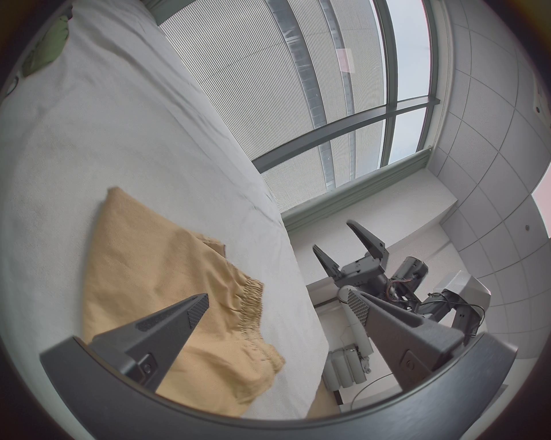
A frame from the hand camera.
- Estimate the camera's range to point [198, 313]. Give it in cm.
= 7.6
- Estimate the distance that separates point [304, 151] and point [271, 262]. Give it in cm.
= 116.4
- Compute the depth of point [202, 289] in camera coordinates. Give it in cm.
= 15.7
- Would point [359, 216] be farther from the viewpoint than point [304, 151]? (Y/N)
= Y.
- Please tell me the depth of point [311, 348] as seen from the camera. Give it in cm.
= 49.3
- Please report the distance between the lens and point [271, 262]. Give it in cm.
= 54.7
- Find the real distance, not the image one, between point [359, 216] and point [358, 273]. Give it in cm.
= 199.9
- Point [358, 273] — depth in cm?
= 21.9
